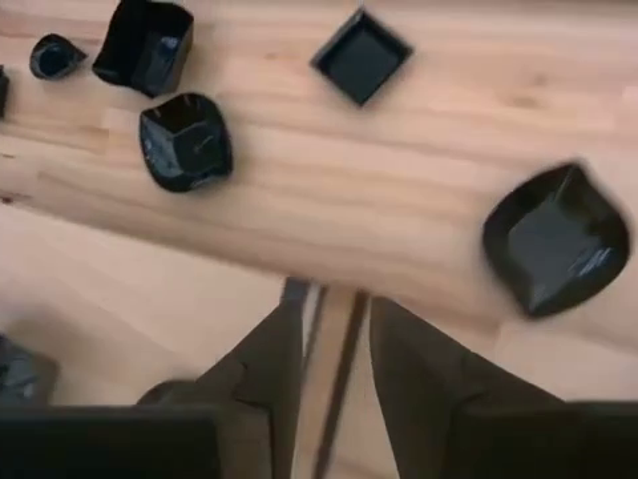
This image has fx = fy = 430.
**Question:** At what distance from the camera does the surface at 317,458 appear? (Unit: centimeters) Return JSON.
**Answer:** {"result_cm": 34.2}

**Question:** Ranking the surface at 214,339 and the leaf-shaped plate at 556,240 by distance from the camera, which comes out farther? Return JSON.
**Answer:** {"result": "leaf-shaped plate at 556,240"}

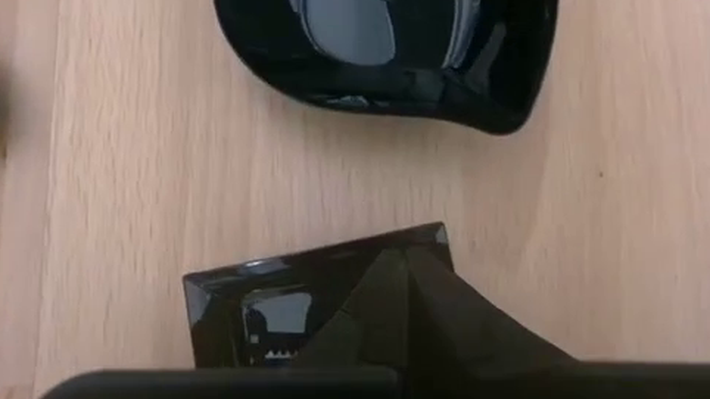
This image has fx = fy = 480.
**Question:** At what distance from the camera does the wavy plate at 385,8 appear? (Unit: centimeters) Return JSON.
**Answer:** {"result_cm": 11.8}

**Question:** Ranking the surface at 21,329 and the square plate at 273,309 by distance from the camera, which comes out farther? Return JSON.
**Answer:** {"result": "surface at 21,329"}

